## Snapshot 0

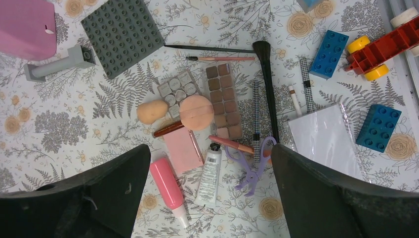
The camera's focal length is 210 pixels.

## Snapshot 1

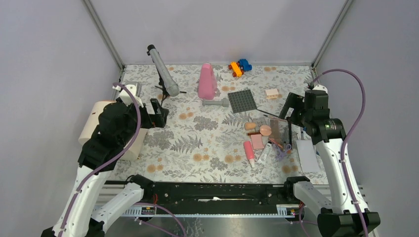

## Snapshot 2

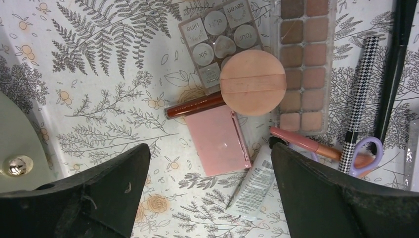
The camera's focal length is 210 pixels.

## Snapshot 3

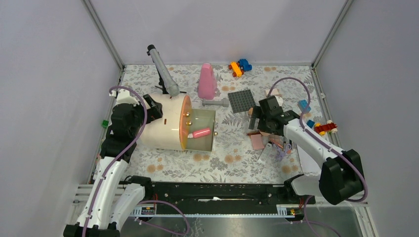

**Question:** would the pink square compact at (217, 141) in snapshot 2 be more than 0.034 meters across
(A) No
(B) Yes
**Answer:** B

